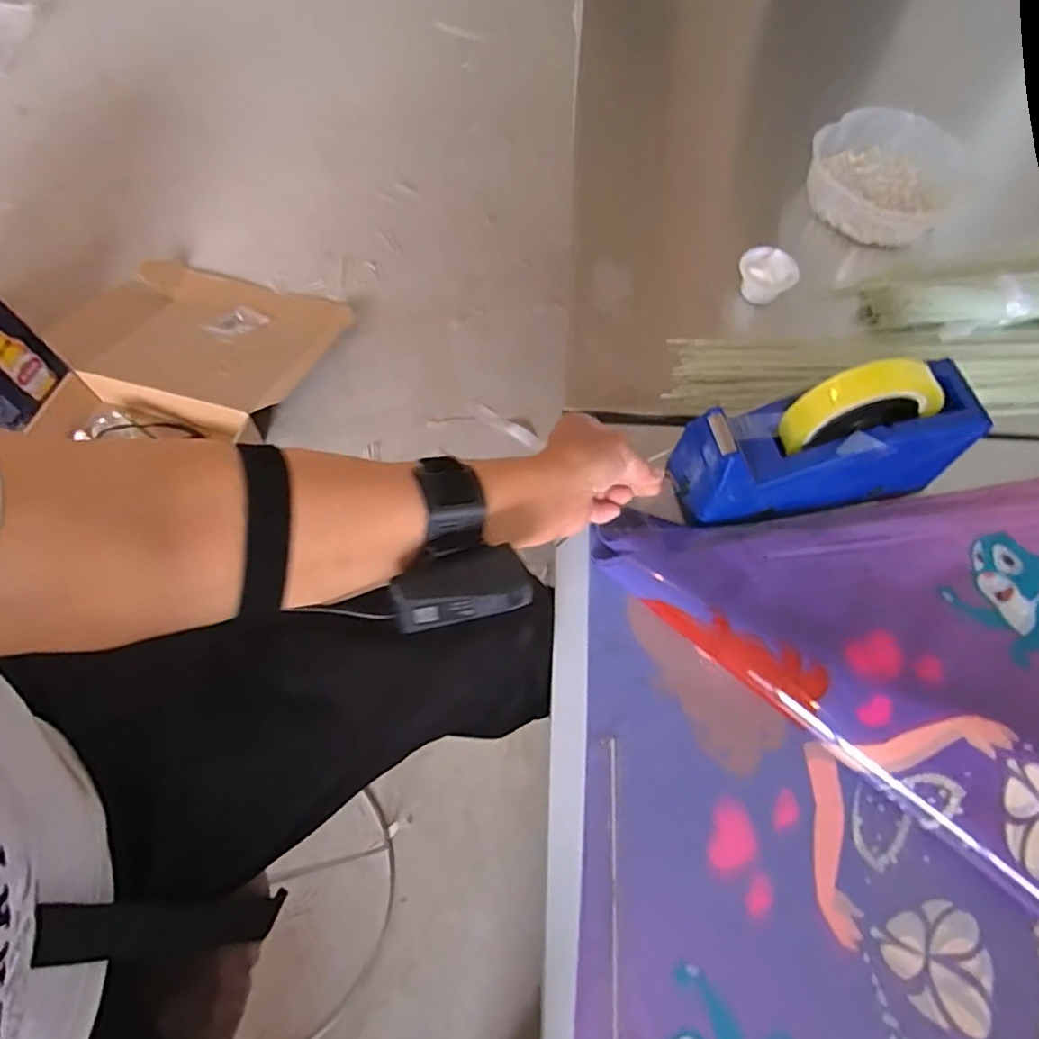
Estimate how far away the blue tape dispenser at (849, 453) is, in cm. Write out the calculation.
Edges: (673, 491), (980, 401)
Physical size ≈ 23.9 cm
Apparent size = √((980 - 673)² + (491 - 401)²) = 320 px
Focal length ≈ 610 px
Depth = focal length × physical size / apparent size = 610 × 23.9 / 320 = 45.6 cm
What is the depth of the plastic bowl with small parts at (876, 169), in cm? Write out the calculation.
Edges: (806, 175), (962, 175)
Physical size ≈ 16.4 cm
Apparent size = 962 - 806 = 156 px
Depth = focal length × physical size / apparent size = 610 × 16.4 / 156 = 64.1 cm
